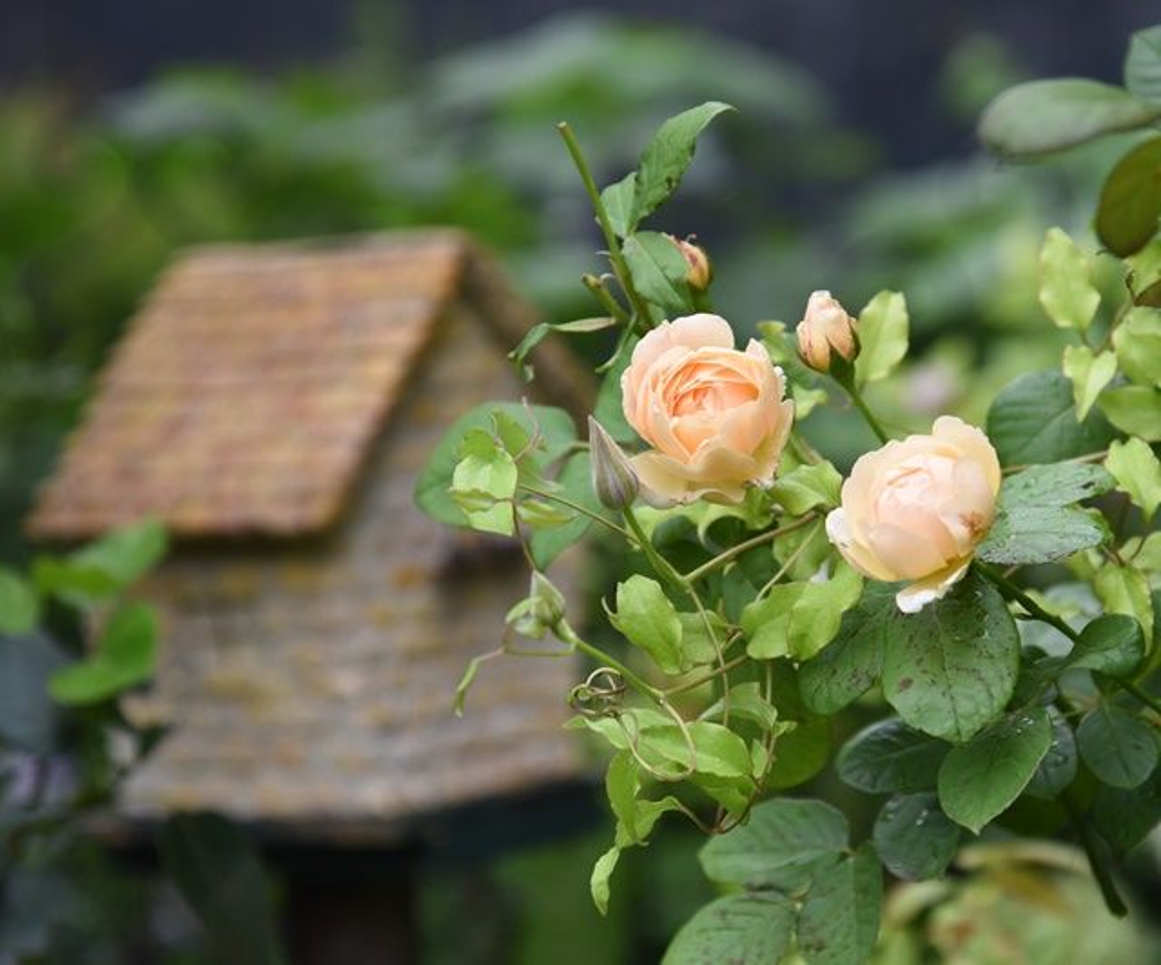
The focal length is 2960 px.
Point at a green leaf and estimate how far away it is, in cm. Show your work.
Position in the image: (953, 661)
Endpoints: (922, 730), (987, 583)
Apparent span = sqrt((987 - 922)^2 + (730 - 583)^2) = 161 px
True span ≈ 5.4 cm
Depth = focal length * true span / apparent span = 2960 * 5.4 / 161 = 99.3 cm
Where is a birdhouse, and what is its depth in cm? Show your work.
Position in the image: (320, 537)
Endpoints: (276, 249), (358, 842)
Apparent span = sqrt((358 - 276)^2 + (842 - 249)^2) = 599 px
True span ≈ 34.0 cm
Depth = focal length * true span / apparent span = 2960 * 34.0 / 599 = 168.0 cm
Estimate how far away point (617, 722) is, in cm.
100.9
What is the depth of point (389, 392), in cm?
164.7
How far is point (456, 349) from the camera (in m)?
1.721
